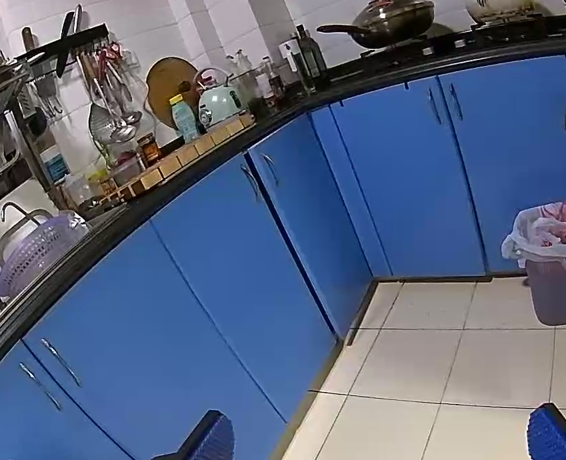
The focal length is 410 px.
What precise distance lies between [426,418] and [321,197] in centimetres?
74.7

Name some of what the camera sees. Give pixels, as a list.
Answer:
- black tabletop [274, 113]

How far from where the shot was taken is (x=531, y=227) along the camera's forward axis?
95.9 cm

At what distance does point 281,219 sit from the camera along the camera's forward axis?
1.151 meters

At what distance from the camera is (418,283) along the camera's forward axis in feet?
4.755

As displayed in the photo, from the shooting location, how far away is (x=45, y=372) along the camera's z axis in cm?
61.0

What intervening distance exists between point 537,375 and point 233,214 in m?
0.890

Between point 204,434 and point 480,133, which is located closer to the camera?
point 204,434

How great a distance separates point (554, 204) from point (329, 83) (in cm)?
106.7

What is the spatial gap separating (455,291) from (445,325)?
176mm

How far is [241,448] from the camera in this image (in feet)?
3.028

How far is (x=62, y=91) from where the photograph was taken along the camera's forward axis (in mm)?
1180

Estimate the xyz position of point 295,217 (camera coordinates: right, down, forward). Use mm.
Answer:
(34, -38, 1196)

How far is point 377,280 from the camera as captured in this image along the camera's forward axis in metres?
1.575

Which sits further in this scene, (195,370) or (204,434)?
(195,370)

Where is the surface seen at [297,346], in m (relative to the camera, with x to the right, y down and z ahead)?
(0.036, 0.334, 1.154)

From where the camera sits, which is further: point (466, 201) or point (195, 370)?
point (466, 201)

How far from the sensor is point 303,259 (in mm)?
1208
